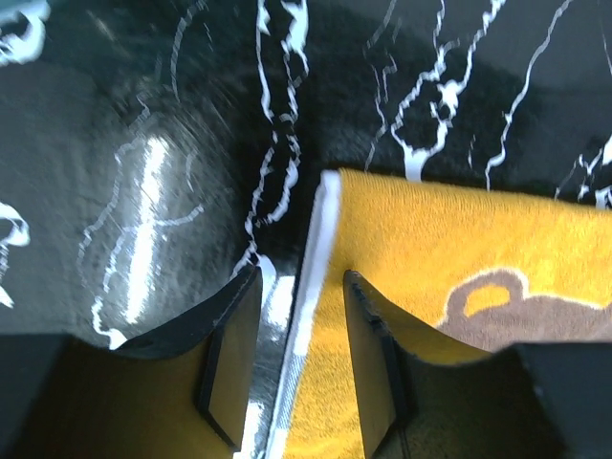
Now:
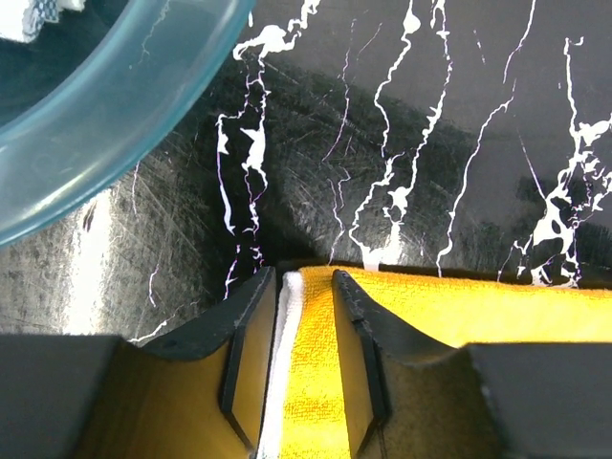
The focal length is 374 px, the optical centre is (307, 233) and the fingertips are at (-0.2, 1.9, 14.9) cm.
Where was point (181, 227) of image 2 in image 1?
[219, 108]
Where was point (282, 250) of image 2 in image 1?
[320, 142]
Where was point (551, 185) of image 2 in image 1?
out of view
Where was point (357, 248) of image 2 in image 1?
[399, 147]
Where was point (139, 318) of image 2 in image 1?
[176, 202]
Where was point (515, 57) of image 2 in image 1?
out of view
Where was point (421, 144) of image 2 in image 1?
[479, 33]
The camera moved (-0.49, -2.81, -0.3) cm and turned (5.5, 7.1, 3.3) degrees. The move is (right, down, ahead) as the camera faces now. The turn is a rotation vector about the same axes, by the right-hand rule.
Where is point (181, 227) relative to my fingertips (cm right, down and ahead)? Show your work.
Same point in image 1: (219, 108)
Lens distortion: small
Corrected for the turn = (219, 108) rotated by (-5.5, -7.1, -3.3) degrees = (165, 149)
Parallax in y = 149 - 227 = -78 px
Pixels from centre = 149 - 233 = -84 px
Depth = (focal length * move down - pixels from centre * move ahead) / parallax = (374 * (-2.81) - (-84) * (-0.3)) / (-78) = (-1050.94 - 25.2) / (-78) = -1076.14 / (-78) = 13.8 cm
Right of the camera = (x - centre x) * depth / focal length = (181 - 307) * 13.8 / 374 = -4.6 cm
Down from the camera = (y - centre y) * depth / focal length = (227 - 233) * 13.8 / 374 = -0.2 cm
From the fingertips = (right, down, depth) - fingertips = (-4.6, -0.2, 13.8) - (-0.2, 1.9, 14.9) = (-4.4, -2.1, -1.1) cm
Would the fingertips close on that exact spot? no
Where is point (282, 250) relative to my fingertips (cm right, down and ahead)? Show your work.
Same point in image 1: (320, 142)
Lens distortion: small
Corrected for the turn = (320, 142) rotated by (-5.5, -7.1, -3.3) degrees = (270, 180)
Parallax in y = 180 - 250 = -70 px
Pixels from centre = 180 - 233 = -53 px
Depth = (focal length * move down - pixels from centre * move ahead) / parallax = (374 * (-2.81) - (-53) * (-0.3)) / (-70) = (-1050.94 - 15.9) / (-70) = -1066.84 / (-70) = 15.2 cm
Right of the camera = (x - centre x) * depth / focal length = (282 - 307) * 15.2 / 374 = -1.0 cm
Down from the camera = (y - centre y) * depth / focal length = (250 - 233) * 15.2 / 374 = 0.7 cm
From the fingertips = (right, down, depth) - fingertips = (-1.0, 0.7, 15.2) - (-0.2, 1.9, 14.9) = (-0.8, -1.2, 0.3) cm
Would the fingertips close on that exact spot? maybe
